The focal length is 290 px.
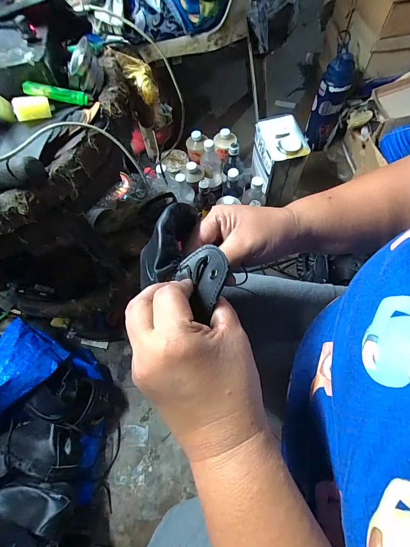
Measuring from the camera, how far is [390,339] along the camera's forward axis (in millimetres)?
170

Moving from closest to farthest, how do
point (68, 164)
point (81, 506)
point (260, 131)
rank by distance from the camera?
point (68, 164)
point (81, 506)
point (260, 131)

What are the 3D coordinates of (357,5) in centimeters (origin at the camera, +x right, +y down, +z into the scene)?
(44.9, -79.0, 84.3)

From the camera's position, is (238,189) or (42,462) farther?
(238,189)

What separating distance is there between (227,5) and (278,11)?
0.729 m

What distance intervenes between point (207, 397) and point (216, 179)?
86.4 centimetres

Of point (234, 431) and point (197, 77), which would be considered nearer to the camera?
point (234, 431)

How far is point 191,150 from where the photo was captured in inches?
35.96

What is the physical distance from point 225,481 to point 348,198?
0.872 ft

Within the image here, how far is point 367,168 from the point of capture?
790 millimetres

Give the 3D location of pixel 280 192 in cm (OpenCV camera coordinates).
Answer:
(25.0, -26.8, 94.3)

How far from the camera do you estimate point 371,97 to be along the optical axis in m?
0.878

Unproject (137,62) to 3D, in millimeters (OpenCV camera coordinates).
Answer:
(-95, -296, 402)

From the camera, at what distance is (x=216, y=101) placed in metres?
1.272

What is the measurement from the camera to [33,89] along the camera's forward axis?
0.350 m

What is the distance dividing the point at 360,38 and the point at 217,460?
3.843 ft

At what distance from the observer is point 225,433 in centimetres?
16.4

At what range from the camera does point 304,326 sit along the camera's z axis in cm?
34.0

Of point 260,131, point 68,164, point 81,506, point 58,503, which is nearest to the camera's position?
point 68,164

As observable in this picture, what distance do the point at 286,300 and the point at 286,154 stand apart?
533mm

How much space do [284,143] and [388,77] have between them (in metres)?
0.431

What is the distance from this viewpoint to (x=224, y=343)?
0.180 meters
